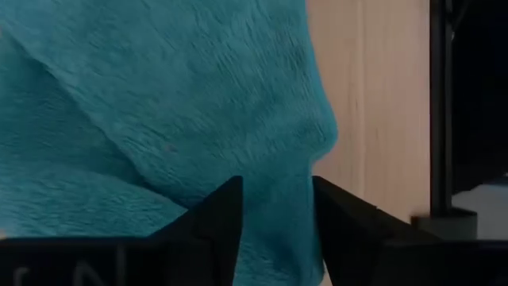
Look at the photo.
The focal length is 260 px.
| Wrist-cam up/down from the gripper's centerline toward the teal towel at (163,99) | Up |
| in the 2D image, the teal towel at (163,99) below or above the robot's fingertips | Above |
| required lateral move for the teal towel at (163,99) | Left |
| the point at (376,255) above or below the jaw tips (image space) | Below |
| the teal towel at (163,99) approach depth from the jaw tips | 3.1cm |
